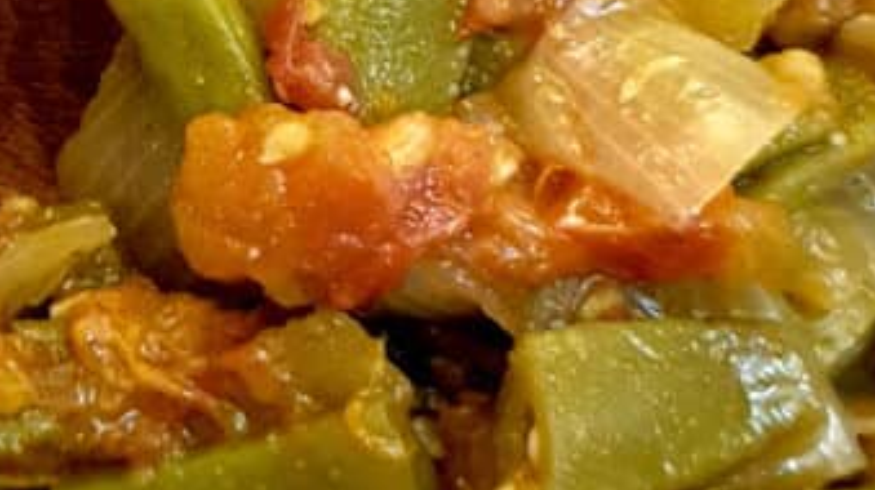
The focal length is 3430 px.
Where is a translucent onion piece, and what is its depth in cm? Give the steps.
Position in the image: (646, 101)
Opposite edges: (522, 63), (770, 140)
Size in pixels = sqrt((770 - 522)^2 + (140 - 63)^2) = 260 px
Actual size: about 2.2 cm
Distance from the camera = focal length * actual size / size in pixels = 3430 * 2.2 / 260 = 29.0 cm
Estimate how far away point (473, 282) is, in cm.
29.1
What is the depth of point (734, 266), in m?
0.29
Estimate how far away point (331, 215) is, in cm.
28.8
